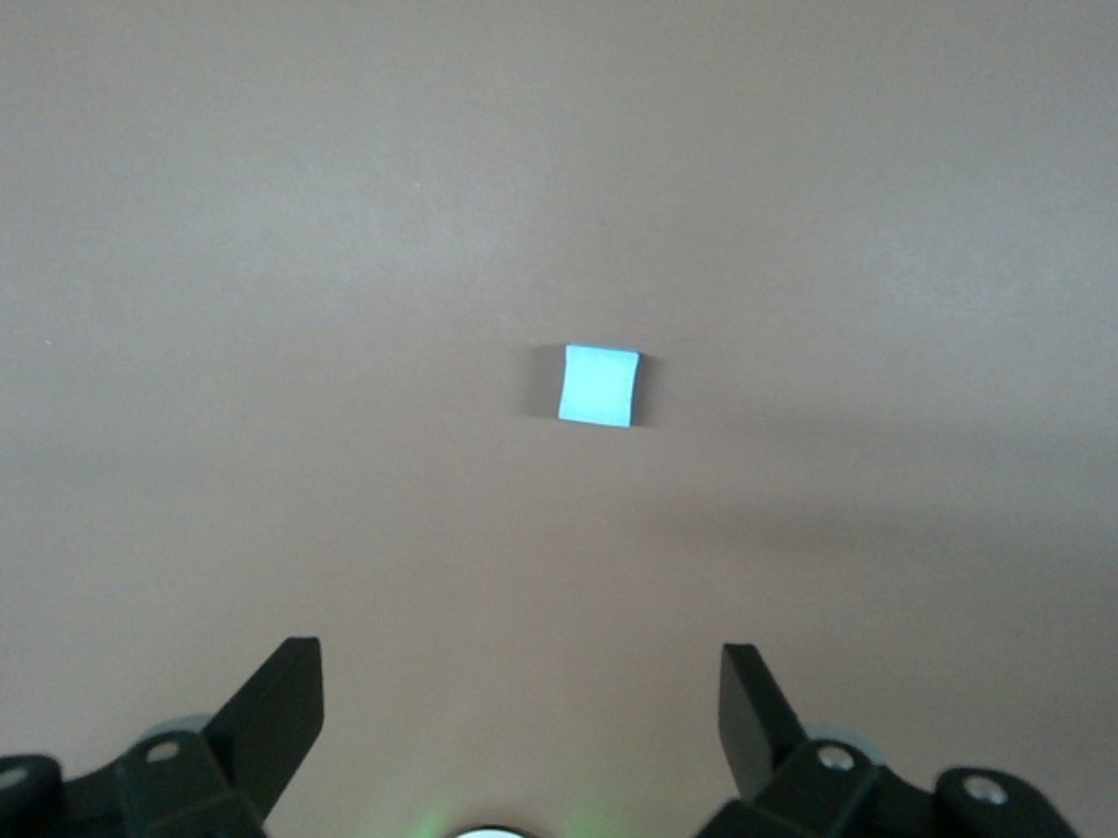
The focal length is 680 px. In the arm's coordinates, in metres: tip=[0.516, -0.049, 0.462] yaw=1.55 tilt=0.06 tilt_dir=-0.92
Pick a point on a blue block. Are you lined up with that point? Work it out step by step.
Blue block: at (600, 379)
Going straight down, the gripper lands at: (578, 429)
Gap right in the image ≈ 0.020 m
Gap up in the image ≈ 0.046 m
Image right, in the arm's axes = (cos(yaw), sin(yaw)) = (cos(1.55), sin(1.55)) = (0.021, 1.000)
Image up, in the arm's axes = (-sin(yaw), cos(yaw)) = (-1.000, 0.021)
Move = gap right × image right + gap up × image up = 0.020 × (0.021, 1.000) + 0.046 × (-1.000, 0.021) = (-0.046, 0.021) m
Target = tip + move = (0.516, -0.049) + (-0.046, 0.021) = (0.470, -0.028) m
Length of the move = √((-0.046)² + 0.021²) = 0.051 m
Lined up (within 0.02 m)? 0.051 ≥ 0.02, so no
